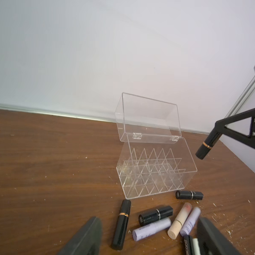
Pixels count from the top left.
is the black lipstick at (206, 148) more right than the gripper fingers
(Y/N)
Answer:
Y
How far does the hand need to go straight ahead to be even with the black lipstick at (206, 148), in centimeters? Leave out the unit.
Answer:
18.8
